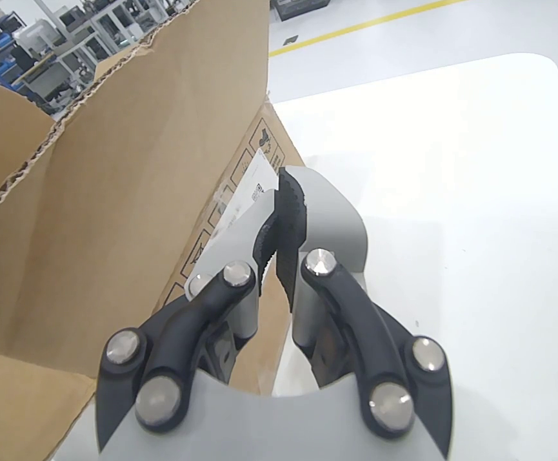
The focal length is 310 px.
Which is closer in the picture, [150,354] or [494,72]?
[150,354]

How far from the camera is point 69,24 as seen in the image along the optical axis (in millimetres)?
3691

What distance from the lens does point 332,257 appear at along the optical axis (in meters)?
0.087

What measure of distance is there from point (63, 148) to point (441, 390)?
0.395 ft

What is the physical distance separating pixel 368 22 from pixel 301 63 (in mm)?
550

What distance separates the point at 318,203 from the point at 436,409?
6.2cm

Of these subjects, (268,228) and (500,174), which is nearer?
(268,228)

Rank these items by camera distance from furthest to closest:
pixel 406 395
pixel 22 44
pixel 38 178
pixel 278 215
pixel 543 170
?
pixel 22 44 > pixel 543 170 > pixel 278 215 > pixel 38 178 > pixel 406 395

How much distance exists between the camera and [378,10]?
77.56 inches

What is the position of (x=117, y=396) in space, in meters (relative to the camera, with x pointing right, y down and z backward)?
(-0.033, 0.034, -0.067)

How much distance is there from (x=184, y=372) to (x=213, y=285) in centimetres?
2.3

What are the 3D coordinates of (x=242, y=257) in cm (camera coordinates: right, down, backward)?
(-1.2, 0.8, -9.5)

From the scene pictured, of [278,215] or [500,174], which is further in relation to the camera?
[500,174]

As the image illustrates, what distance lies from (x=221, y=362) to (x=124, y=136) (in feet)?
0.284

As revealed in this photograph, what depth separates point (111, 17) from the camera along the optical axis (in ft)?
11.542

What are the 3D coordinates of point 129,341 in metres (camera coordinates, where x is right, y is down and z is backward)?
(-0.034, 0.025, -0.073)

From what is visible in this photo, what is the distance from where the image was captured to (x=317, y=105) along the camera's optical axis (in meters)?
0.406

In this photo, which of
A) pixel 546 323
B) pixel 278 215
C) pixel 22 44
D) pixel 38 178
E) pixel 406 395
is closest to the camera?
pixel 406 395

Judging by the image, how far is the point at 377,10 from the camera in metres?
1.986

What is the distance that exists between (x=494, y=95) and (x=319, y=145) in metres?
0.195

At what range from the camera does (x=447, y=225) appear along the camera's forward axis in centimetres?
25.0

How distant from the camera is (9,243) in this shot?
0.086 m

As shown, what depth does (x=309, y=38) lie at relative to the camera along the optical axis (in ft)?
7.080
